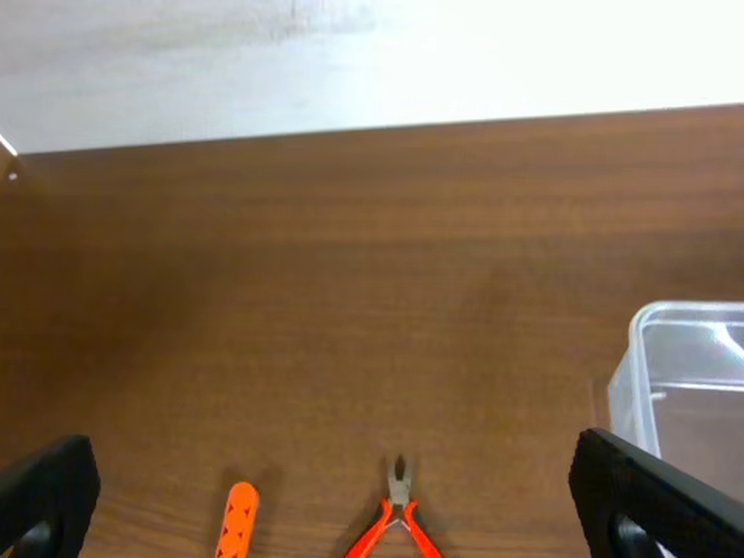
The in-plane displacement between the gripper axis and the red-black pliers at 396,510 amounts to 4.0 cm to the right and 22.3 cm down.
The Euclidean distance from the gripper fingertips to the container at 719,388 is 37.1 cm.
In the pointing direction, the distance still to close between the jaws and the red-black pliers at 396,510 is 17.0 cm.
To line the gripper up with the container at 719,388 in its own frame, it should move 26.7 cm to the right and 14.9 cm down.
